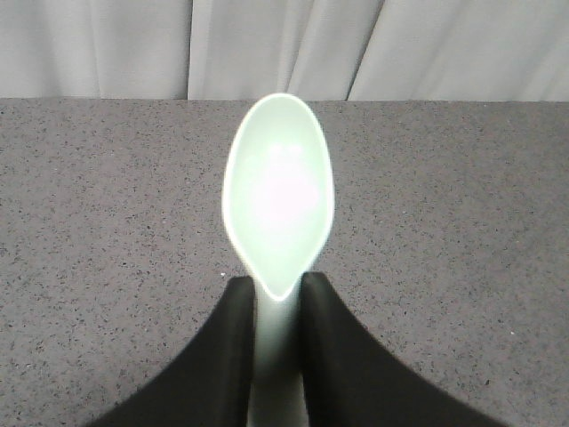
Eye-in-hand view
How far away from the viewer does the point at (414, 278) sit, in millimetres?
467
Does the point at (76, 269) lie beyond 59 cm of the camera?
Nope.
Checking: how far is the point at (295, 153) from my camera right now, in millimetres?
133
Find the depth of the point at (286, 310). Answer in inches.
4.3
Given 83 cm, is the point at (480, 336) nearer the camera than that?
Yep.
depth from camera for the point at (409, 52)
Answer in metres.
0.588
